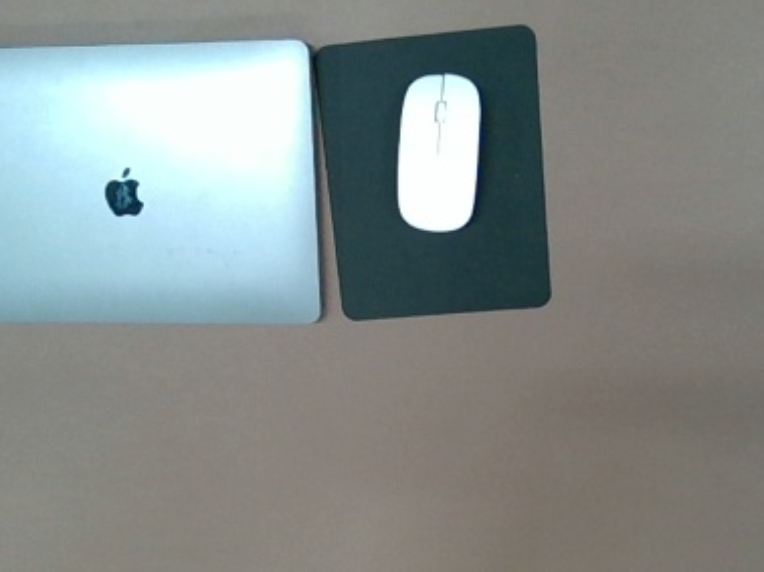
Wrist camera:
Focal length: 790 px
If a flashlight at the mouse were aimed straight at the silver laptop, which way across the photo would its beam point, right or left?
Left
Reading the scene right to left like a line of text, which comes first, the mouse or the silver laptop?
The mouse
Someone mistakenly called the smaller of these two the bigger one. Which did they call bigger, the mouse or the silver laptop?
The mouse
